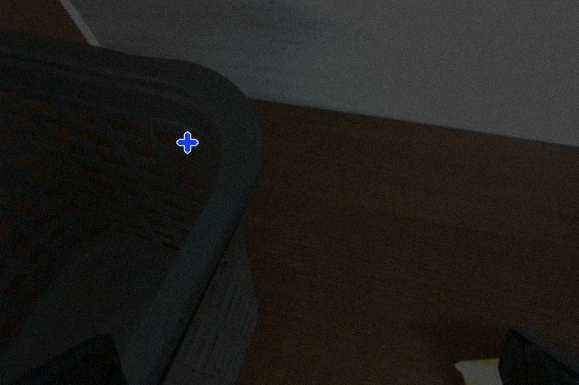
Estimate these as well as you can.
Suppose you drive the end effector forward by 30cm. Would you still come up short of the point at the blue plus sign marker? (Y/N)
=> N.
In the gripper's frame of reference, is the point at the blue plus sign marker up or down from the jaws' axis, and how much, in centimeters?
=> 0.5cm up.
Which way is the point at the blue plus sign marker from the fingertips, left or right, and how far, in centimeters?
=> 8.0cm to the left.
